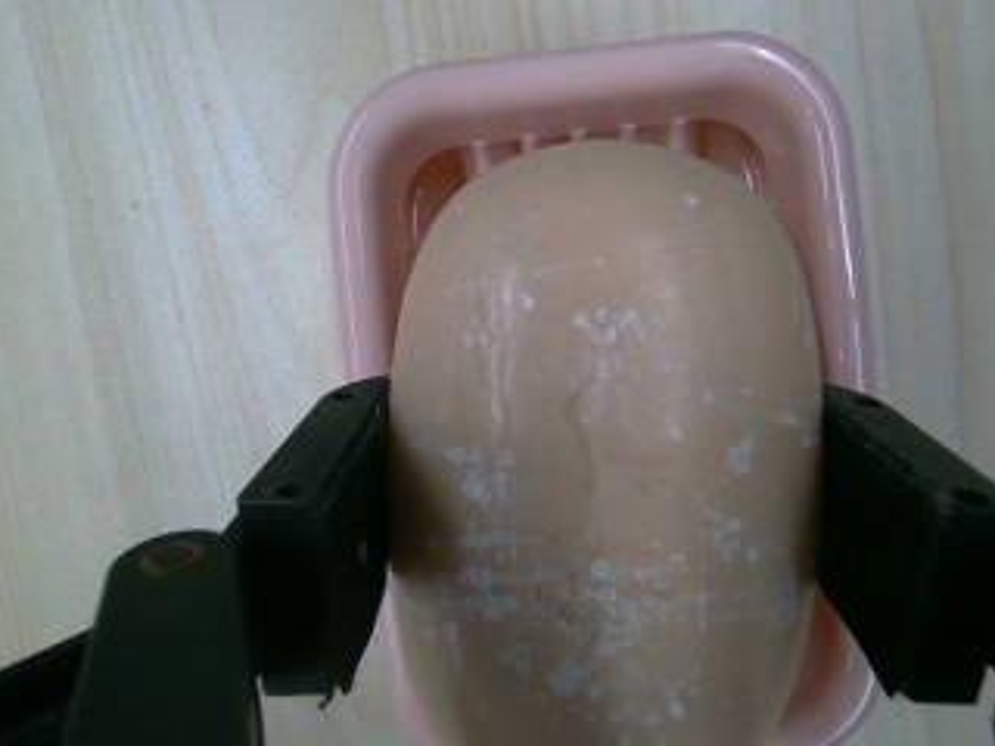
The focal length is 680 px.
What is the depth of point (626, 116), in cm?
11.1
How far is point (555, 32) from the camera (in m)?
0.138
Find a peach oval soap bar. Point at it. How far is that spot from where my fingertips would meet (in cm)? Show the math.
Where the fingertips would meet: at (580, 411), depth ≈ 11.2 cm
Peach oval soap bar: at (607, 380), depth ≈ 7.0 cm
Ahead = object depth − fingertip depth = 7.0 − 11.2 = -4.2 cm
Right of the fingertips ≈ -0.1 cm
Down from the fingertips ≈ -0.6 cm
Distance = √(ahead² + right² + down²) = √((-4.2)² + (-0.1)² + (-0.6)²) = 4.2 cm
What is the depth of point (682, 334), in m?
0.070
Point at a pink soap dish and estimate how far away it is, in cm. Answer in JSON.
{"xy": [722, 97], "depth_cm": 10.9}
